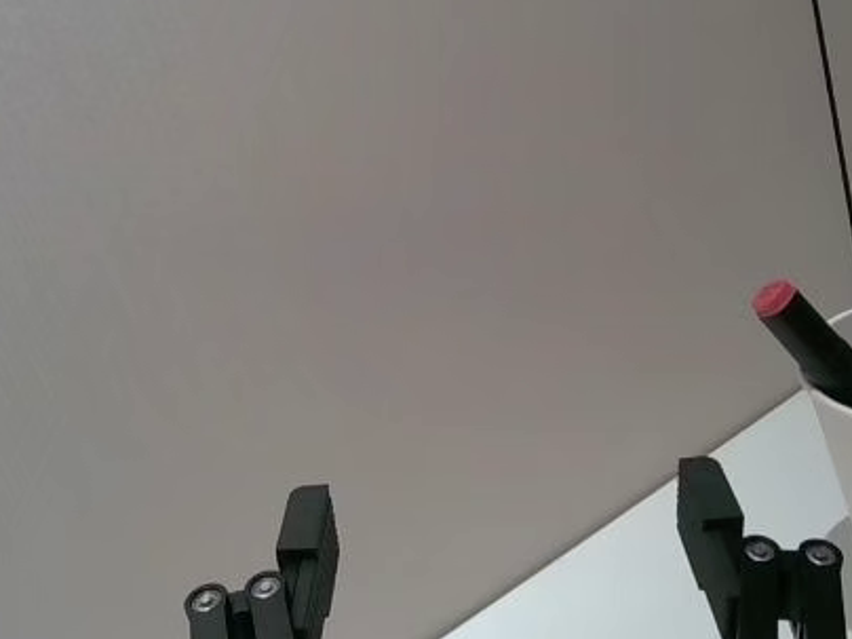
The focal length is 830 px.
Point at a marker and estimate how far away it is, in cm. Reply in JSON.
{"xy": [834, 368], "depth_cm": 28.6}
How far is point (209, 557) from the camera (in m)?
0.335
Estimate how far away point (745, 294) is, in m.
0.461
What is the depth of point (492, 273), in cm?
38.3
